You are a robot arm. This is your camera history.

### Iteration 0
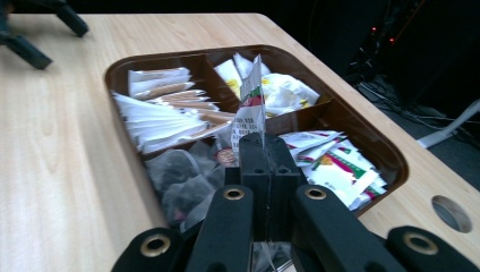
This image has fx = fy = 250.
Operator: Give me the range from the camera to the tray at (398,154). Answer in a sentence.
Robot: The distance between the camera and the tray at (398,154) comes out to 0.267 m.
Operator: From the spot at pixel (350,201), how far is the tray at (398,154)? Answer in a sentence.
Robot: The segment joining the spot at pixel (350,201) and the tray at (398,154) has a length of 0.092 m.
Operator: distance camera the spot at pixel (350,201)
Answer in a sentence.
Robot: Along the camera's viewing axis, the spot at pixel (350,201) is 0.225 m out.
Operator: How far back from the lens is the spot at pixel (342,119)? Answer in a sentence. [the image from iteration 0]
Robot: Relative to the camera, the spot at pixel (342,119) sits at a depth of 0.313 m.

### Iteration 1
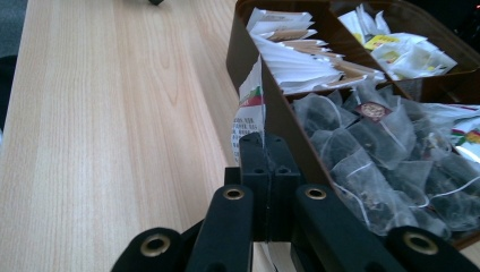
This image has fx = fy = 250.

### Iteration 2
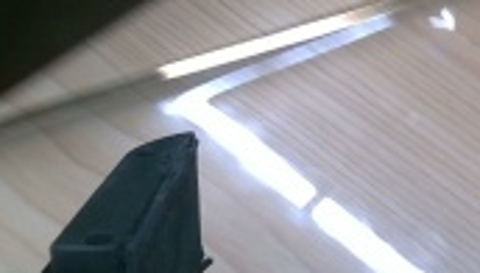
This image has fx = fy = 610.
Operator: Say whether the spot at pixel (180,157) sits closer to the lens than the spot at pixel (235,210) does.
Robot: Yes.
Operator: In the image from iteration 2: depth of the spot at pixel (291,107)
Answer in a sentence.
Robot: The spot at pixel (291,107) is at a depth of 0.182 m.
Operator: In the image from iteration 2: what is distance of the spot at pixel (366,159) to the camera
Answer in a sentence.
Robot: The estimated depth of the spot at pixel (366,159) from the camera is 0.173 m.
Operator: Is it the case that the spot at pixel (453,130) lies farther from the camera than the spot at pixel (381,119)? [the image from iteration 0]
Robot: Yes.
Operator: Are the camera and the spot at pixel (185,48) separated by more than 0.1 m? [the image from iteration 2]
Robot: Yes.
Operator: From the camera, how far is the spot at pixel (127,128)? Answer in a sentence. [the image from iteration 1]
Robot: The distance from the camera to the spot at pixel (127,128) is 0.202 m.
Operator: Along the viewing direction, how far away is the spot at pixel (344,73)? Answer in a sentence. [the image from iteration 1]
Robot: The range from the camera to the spot at pixel (344,73) is 0.218 m.
